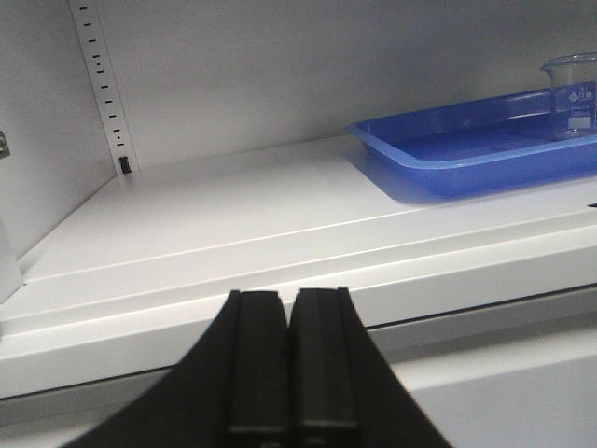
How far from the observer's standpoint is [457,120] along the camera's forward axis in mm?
554

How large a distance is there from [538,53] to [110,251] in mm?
648

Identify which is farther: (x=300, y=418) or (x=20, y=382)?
(x=20, y=382)

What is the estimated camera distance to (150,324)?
0.249 meters

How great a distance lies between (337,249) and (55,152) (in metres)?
0.330

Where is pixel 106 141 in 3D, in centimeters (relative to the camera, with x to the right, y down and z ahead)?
(-24.9, -8.5, 63.4)

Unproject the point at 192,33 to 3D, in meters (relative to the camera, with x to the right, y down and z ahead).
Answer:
(-0.129, -0.227, 0.617)

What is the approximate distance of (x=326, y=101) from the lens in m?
0.661

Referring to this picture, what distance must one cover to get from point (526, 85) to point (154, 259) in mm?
614

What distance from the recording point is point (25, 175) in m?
0.397

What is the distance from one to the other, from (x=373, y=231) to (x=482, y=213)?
0.072 metres

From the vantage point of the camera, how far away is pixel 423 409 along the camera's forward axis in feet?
0.875

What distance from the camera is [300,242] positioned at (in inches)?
12.19

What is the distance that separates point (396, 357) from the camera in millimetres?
267

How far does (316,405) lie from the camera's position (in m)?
0.073

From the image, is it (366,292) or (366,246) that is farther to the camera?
(366,246)

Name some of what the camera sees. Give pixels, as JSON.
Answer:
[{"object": "shelf lip", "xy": [282, 287]}]

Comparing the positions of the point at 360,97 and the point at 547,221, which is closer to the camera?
the point at 547,221
